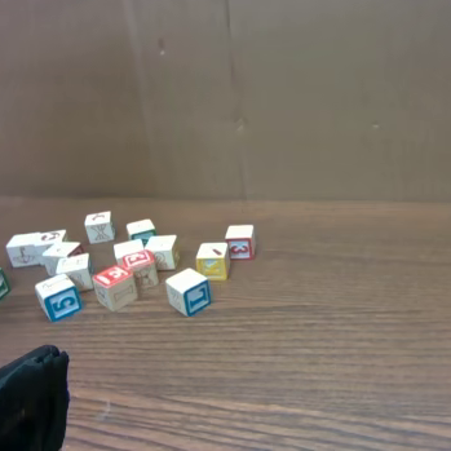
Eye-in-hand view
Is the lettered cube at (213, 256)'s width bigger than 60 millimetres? no
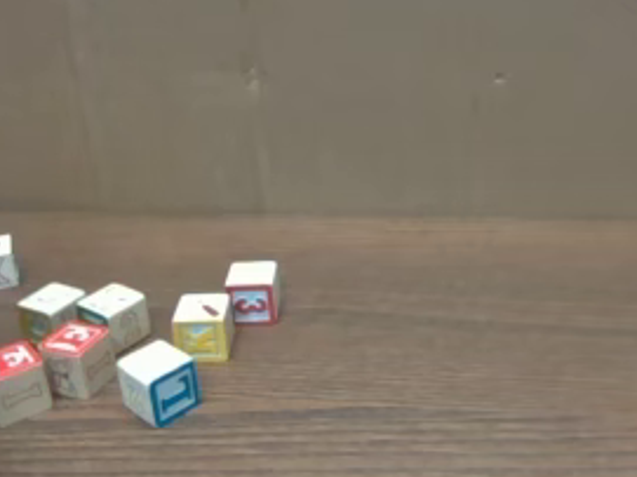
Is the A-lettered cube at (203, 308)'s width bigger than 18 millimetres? yes
